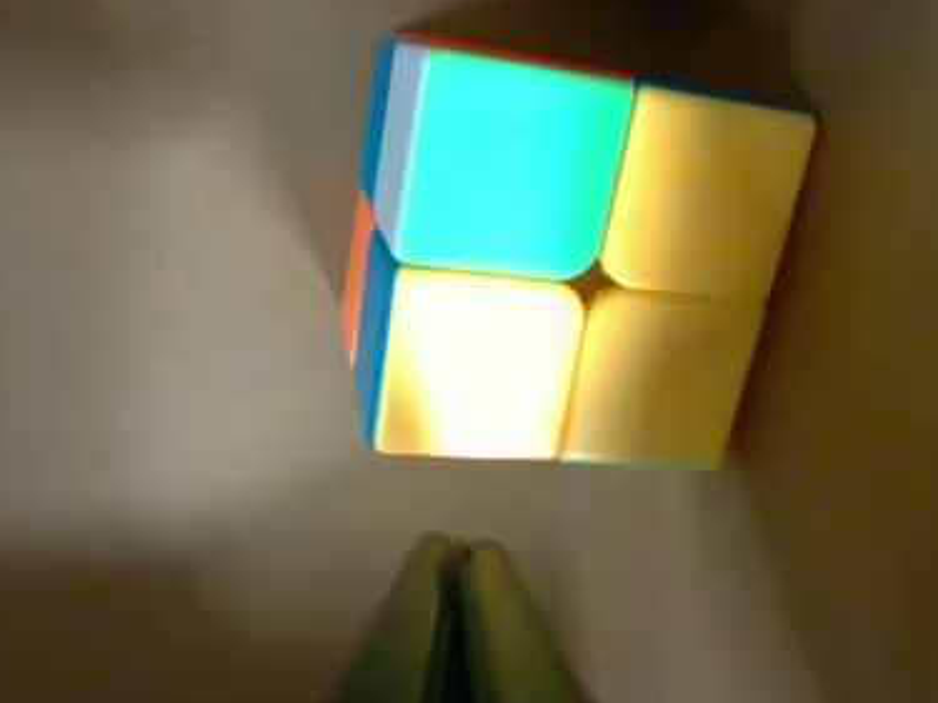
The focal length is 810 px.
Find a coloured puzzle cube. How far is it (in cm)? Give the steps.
Location: (579, 191)
Endpoints: (531, 458), (602, 72)
Size in pixels = √((602 - 531)² + (458 - 72)²) = 392 px
Actual size ≈ 5.2 cm
Depth = focal length × actual size / size in pixels = 810 × 5.2 / 392 = 10.7 cm
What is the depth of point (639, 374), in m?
0.110
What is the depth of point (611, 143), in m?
0.097
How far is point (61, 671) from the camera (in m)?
0.163
